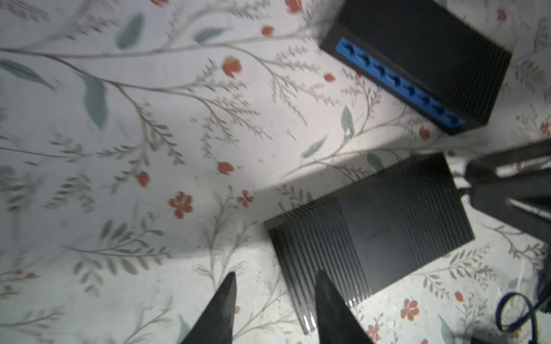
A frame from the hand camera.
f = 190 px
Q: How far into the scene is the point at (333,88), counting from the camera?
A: Depth: 0.162 metres.
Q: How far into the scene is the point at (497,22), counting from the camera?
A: Depth: 0.193 metres.
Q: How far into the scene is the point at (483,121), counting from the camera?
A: Depth: 0.150 metres.
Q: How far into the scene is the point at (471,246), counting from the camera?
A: Depth: 0.171 metres.
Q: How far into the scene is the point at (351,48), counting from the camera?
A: Depth: 0.149 metres.
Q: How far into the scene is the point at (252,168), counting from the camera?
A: Depth: 0.148 metres.
